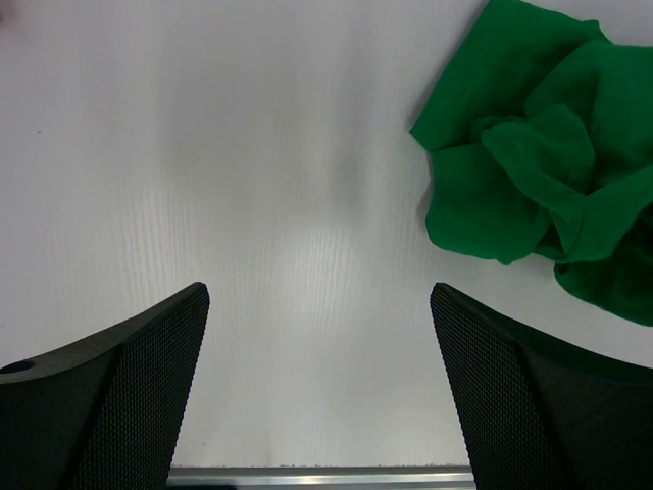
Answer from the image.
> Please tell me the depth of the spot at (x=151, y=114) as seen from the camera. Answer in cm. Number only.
29.2
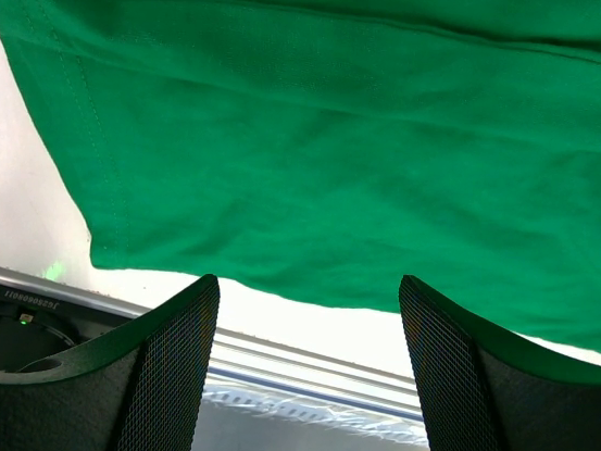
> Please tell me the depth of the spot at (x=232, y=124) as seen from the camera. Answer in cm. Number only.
17.9
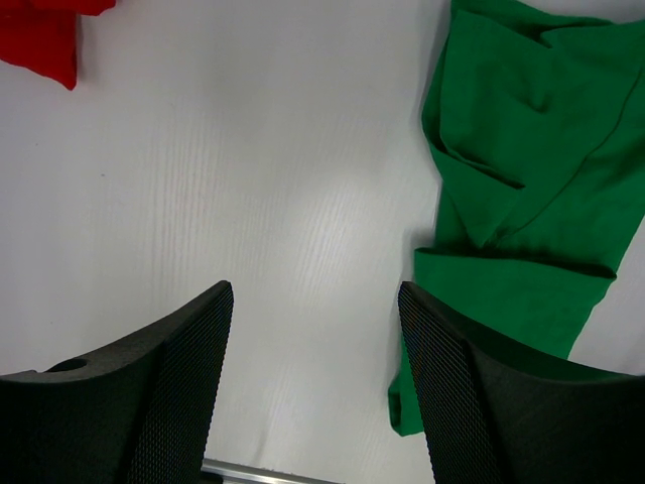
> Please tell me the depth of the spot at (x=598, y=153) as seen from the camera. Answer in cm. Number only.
28.8
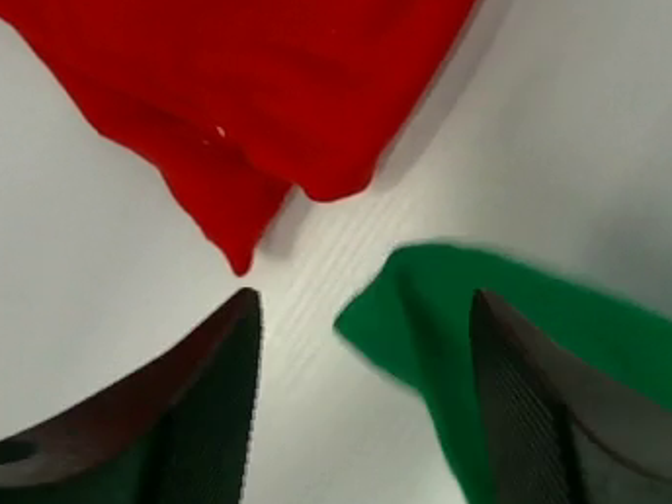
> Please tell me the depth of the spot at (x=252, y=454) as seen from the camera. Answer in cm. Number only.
35.2
